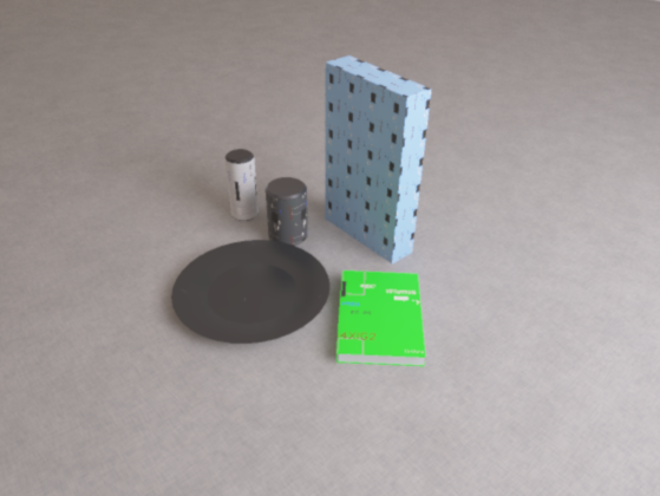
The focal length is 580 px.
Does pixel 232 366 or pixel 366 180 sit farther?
pixel 366 180

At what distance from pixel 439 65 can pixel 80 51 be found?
3.804 feet

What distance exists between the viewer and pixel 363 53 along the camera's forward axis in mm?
1922

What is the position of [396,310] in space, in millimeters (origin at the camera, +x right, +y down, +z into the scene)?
(105, 98, 909)

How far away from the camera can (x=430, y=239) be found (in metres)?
1.094

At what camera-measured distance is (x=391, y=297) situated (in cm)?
93.4

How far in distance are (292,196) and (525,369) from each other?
1.556ft

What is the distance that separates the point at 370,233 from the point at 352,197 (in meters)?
0.072

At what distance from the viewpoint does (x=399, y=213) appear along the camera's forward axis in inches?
38.21

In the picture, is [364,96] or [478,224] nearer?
[364,96]

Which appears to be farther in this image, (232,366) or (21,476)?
(232,366)

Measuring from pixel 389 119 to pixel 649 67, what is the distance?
143.1 centimetres

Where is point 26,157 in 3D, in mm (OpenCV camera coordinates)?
(-682, -203, 1328)

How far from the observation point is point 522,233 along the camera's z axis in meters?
1.111

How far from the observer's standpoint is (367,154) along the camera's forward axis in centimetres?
96.2

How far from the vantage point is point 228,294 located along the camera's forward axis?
0.960 meters

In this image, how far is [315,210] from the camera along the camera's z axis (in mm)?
1167
